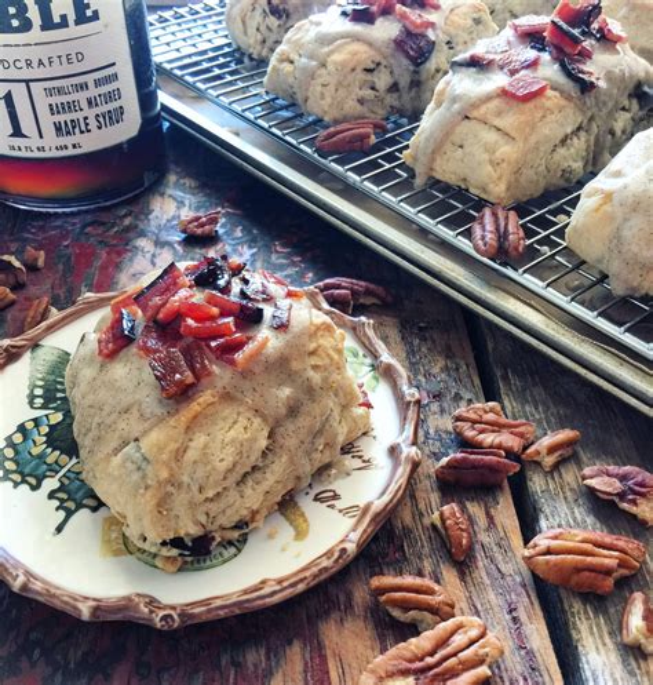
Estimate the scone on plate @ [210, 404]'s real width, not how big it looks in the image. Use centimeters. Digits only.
7.1
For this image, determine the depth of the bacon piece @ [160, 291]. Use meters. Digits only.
0.377
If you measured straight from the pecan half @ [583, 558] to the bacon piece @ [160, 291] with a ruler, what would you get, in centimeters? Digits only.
14.0
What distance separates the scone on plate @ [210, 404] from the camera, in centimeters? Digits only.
35.7
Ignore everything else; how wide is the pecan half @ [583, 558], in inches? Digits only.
0.7
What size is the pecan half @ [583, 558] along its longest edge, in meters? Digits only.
0.033
